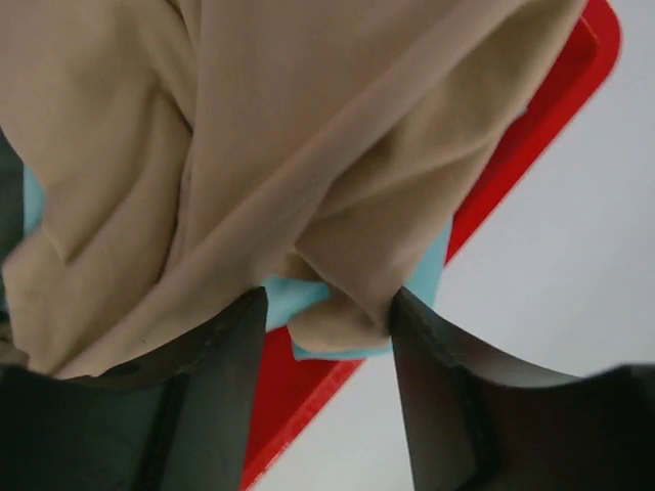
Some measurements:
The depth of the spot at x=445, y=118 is 133 mm.
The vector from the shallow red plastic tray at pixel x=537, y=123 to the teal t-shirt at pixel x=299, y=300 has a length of 144 mm.
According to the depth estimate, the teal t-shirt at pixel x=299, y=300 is 166 mm from the camera.
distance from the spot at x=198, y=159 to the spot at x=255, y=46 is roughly 42 mm
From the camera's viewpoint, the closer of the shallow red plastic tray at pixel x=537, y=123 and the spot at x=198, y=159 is the spot at x=198, y=159.
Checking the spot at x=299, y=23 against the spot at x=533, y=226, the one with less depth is the spot at x=299, y=23.
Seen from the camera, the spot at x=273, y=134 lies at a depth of 135 mm.
